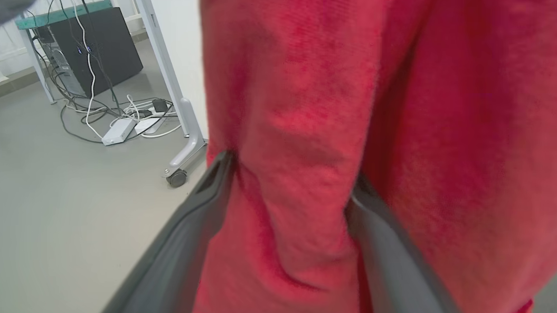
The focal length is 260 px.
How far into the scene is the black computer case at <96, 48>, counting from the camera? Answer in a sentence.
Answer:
That's 159.9 cm.
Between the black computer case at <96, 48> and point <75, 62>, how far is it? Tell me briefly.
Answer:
About 19.1 cm, straight-line.
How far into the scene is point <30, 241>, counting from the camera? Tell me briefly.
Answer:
Around 77.7 cm.
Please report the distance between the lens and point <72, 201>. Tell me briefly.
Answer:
89.2 cm, roughly.
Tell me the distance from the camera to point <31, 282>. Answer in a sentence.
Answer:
Point <31, 282> sits about 66.9 cm away.
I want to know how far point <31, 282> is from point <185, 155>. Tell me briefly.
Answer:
Roughly 51.6 cm in a straight line.
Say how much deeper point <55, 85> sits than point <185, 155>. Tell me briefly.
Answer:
Estimated 77.2 cm.
